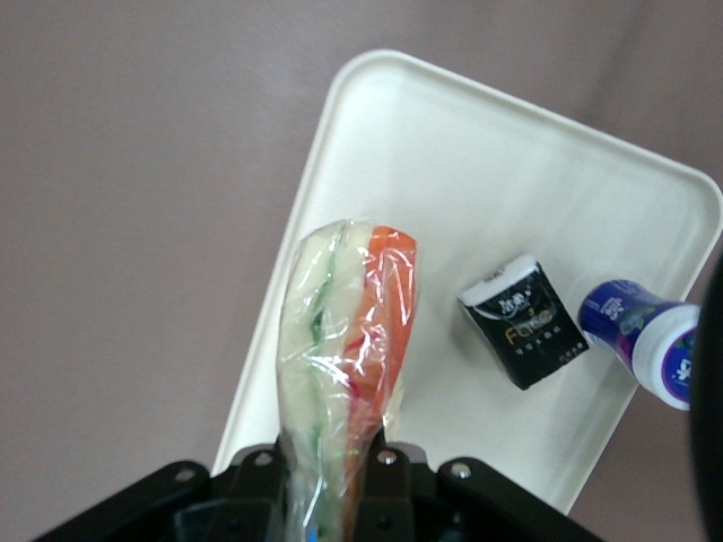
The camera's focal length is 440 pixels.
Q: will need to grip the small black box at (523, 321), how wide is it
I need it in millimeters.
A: 51 mm
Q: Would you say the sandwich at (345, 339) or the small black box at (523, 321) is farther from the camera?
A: the small black box
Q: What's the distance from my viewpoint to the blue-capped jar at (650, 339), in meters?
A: 0.23 m
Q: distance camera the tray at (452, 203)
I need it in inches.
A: 11 in
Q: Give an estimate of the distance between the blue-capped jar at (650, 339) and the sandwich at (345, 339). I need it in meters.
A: 0.19 m
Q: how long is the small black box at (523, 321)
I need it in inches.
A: 3 in
